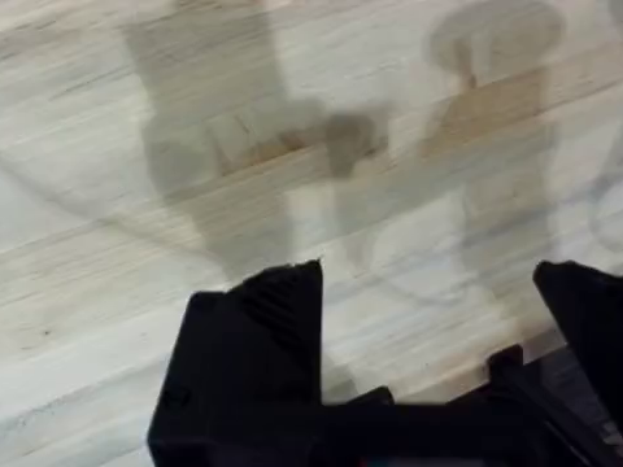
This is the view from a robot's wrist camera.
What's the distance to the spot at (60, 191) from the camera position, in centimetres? ~36 cm
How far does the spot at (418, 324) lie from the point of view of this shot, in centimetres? ~51 cm
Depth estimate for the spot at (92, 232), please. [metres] ~0.37 m
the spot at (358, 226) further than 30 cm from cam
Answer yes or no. Yes
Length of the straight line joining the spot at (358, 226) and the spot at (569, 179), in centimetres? ~24 cm
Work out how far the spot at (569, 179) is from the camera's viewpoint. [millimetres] ~493 mm
